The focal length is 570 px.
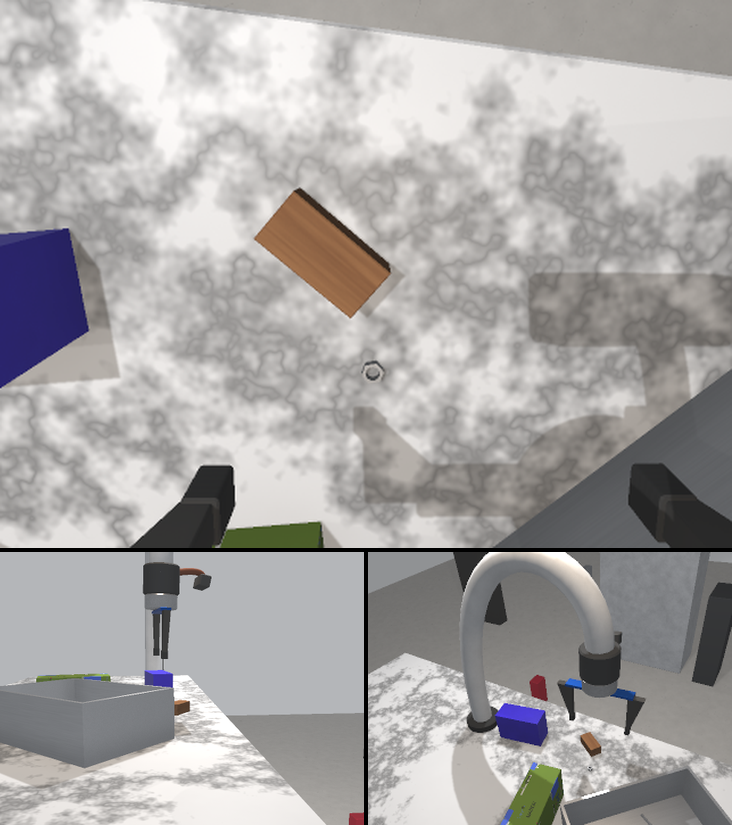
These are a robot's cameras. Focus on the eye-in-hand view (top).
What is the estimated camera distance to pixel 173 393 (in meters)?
0.286

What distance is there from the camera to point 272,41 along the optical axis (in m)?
0.250

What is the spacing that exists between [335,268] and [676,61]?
1.163m

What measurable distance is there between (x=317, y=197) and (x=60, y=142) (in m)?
0.118

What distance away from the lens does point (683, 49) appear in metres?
1.120

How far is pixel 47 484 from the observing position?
0.974 ft

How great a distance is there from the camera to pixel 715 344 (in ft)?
0.916

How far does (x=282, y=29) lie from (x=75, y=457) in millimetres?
234

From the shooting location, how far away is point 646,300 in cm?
27.5

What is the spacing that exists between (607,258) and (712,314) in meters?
0.061

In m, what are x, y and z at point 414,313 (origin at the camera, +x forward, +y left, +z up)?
(0.276, -0.023, -0.019)

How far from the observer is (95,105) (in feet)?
0.842

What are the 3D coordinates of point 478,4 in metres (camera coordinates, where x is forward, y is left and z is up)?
(1.105, -0.219, 0.527)

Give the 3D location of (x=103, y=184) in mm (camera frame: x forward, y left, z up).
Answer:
(264, 121, 41)

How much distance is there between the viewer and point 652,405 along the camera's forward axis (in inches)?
11.27

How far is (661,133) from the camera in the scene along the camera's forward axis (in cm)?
25.8

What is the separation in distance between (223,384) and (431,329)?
10.7 centimetres
